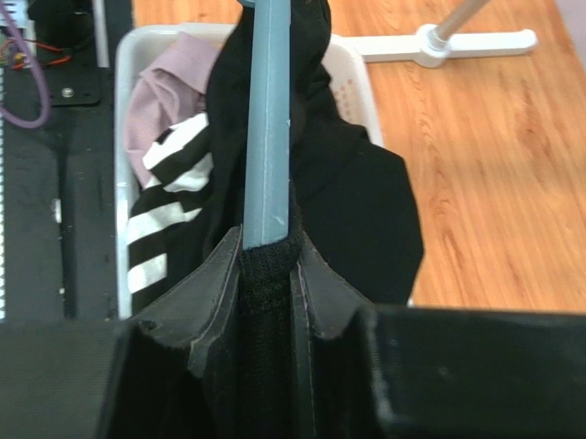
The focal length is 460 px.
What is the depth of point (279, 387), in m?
0.103
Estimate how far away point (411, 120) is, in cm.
63.1
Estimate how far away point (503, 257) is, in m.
0.593
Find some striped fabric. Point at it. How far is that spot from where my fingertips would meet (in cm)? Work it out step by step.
Where the fingertips would meet: at (262, 235), depth: about 14.9 cm
Striped fabric: at (177, 161), depth: about 36.4 cm
Forward = object depth - fingertip depth = 36.4 - 14.9 = 21.5 cm
Right of the fingertips: about -6.9 cm
Down from the fingertips: about -3.5 cm
Straight-line distance = sqrt(forward^2 + right^2 + down^2) = sqrt(21.5^2 + (-6.9)^2 + (-3.5)^2) = 22.8 cm
